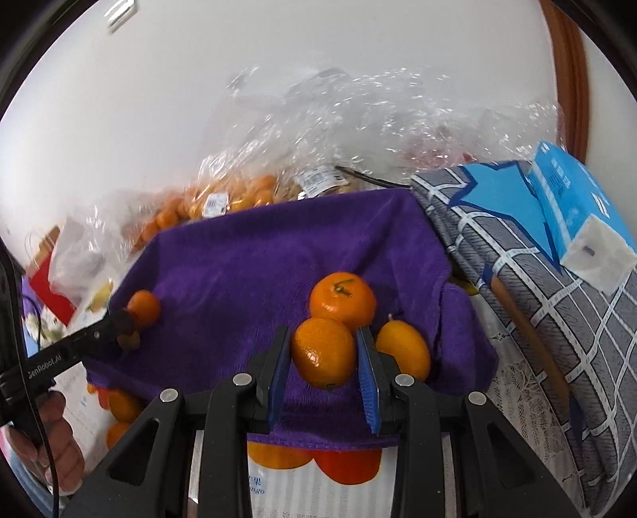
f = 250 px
Question: At what distance from the camera does point column 269, row 91 appear, in inches?
Answer: ~11.7 inches

Question: If I'm looking through this camera, how far away is point column 250, row 404, in inches?
Answer: ~2.7 inches

Question: Which of these is closer to the viewer: point column 288, row 337 or point column 169, row 230?
Answer: Point column 288, row 337

Question: Need depth of point column 326, row 339 from the camera. Report lengths in inches.
Answer: ~4.1 inches

Question: Please tell me the depth of point column 223, row 195 as seen from the camera. Report lengths in inches.
Answer: ~12.7 inches

Question: what is distance of point column 397, row 237 to the camera
Report lengths in inches.
Answer: ~8.0 inches

